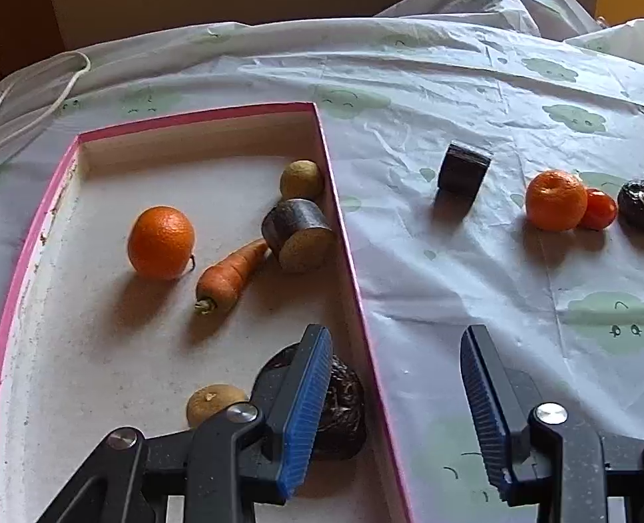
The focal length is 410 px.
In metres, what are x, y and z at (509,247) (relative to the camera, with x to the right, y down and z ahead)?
(0.111, -0.007, 0.226)

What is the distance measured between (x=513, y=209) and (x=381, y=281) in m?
0.106

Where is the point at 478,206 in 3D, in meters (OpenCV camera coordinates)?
(0.100, -0.035, 0.247)

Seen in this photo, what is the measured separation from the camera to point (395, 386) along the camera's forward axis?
180 mm

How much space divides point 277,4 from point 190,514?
1.355 metres

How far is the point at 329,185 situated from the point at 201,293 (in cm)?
8.8

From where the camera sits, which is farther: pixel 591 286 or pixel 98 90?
pixel 98 90

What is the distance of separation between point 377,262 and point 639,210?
187 millimetres

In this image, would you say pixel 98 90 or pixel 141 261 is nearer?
pixel 141 261

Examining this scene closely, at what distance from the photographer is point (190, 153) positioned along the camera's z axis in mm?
279

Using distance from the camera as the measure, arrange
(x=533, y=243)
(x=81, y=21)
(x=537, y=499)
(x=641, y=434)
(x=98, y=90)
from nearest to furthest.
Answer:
(x=537, y=499)
(x=641, y=434)
(x=533, y=243)
(x=98, y=90)
(x=81, y=21)

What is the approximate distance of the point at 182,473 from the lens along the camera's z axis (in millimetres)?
72

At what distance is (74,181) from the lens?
255mm

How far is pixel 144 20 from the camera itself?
120.1 cm

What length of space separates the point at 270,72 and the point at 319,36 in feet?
0.262

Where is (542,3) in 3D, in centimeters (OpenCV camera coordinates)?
(41.4, -50.7, 59.8)

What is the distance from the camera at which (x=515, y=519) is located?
0.444ft

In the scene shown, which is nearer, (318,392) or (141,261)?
(318,392)

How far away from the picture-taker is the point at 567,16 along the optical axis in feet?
1.957

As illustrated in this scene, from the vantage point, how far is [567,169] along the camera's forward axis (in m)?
0.267

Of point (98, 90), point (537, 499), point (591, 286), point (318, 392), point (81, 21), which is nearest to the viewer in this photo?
point (537, 499)

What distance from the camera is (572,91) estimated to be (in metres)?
0.328

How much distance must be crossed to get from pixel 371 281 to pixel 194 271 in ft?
0.321
